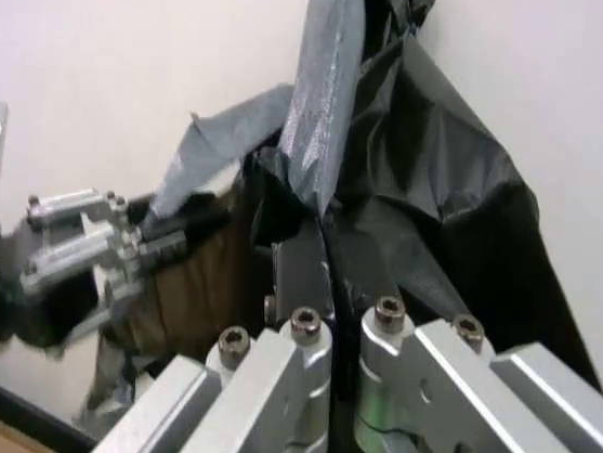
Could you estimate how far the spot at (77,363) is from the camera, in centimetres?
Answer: 60.5
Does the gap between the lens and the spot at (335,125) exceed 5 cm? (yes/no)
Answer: yes
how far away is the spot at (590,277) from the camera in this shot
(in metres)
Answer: 0.337
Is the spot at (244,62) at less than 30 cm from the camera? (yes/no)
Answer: no
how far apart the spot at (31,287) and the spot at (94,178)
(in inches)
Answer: 16.8
